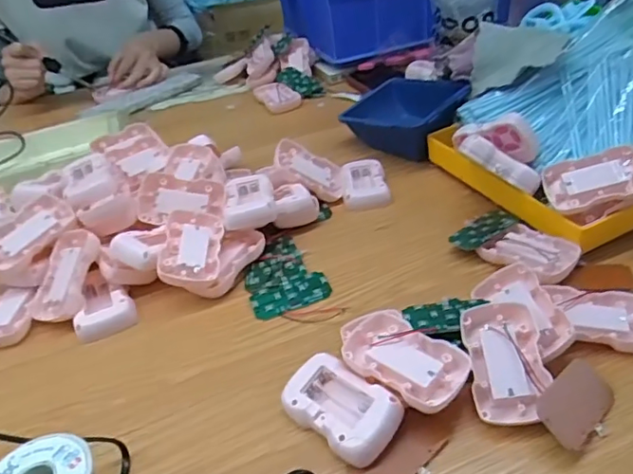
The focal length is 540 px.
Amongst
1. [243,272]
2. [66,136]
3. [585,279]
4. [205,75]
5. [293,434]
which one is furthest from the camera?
[205,75]

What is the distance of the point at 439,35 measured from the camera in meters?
0.84

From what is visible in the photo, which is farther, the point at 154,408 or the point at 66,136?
the point at 66,136

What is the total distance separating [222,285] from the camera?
52.6 centimetres

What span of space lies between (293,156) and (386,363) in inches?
11.82

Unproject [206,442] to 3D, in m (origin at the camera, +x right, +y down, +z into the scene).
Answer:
(-0.080, 0.150, 0.405)

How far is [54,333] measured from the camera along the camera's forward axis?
1.682 ft

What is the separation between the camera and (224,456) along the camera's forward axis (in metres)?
0.39

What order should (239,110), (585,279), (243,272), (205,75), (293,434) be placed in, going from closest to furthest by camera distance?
(293,434)
(585,279)
(243,272)
(239,110)
(205,75)

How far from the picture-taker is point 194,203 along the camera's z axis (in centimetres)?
57.3

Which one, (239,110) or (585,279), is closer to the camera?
(585,279)

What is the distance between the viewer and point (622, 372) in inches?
15.47

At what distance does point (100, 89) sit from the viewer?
38.75 inches

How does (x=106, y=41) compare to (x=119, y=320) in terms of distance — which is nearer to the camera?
(x=119, y=320)

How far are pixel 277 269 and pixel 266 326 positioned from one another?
71 mm

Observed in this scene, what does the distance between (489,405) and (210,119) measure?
0.66 meters

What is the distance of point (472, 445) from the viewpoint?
36.6 cm

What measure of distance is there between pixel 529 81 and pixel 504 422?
37.8 cm

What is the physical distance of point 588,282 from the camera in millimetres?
484

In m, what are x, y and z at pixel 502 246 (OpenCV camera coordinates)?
(0.175, 0.009, 0.501)

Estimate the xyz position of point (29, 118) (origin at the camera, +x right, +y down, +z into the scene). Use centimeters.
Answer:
(-49.3, -20.6, 97.6)

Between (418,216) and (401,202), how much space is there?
39 millimetres

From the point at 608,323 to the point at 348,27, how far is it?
0.64 meters
